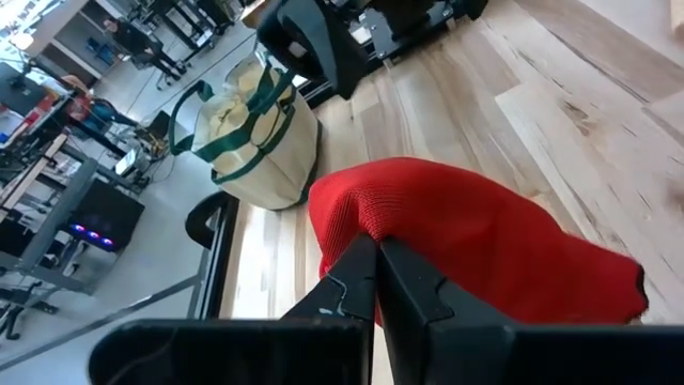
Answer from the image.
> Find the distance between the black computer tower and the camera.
303.6cm
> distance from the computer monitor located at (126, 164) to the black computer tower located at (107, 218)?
118.5cm
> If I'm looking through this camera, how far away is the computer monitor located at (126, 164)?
398.3cm
